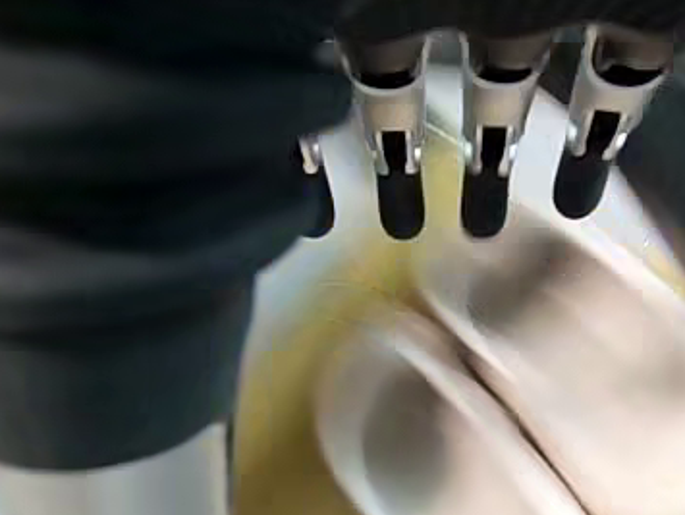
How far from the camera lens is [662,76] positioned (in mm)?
120

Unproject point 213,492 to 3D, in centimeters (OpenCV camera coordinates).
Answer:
(-1.5, 2.6, 6.6)

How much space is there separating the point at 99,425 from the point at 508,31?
0.224ft

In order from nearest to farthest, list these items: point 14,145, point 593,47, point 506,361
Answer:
point 14,145 → point 593,47 → point 506,361

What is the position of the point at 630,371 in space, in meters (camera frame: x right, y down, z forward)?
(0.126, 0.049, 0.255)

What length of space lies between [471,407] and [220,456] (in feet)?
0.74

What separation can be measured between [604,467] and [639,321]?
0.217 feet

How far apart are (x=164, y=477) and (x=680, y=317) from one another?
0.821 feet

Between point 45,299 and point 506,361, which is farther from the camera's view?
point 506,361

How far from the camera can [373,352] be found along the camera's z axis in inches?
12.16

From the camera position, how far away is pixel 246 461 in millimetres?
397

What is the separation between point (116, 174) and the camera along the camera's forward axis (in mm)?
50

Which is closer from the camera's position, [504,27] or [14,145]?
[14,145]

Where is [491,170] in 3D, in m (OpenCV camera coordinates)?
(0.039, -0.022, 0.160)

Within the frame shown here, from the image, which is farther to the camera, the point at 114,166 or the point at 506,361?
the point at 506,361

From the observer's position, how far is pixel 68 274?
49 mm

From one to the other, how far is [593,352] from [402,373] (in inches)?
3.54

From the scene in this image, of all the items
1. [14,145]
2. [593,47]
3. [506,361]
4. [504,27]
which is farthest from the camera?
[506,361]

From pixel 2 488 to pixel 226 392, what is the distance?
0.02m

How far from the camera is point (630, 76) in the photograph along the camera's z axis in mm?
124

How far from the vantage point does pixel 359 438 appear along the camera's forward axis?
0.29 meters

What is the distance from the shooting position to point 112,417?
0.06 metres

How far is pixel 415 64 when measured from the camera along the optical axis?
0.465ft
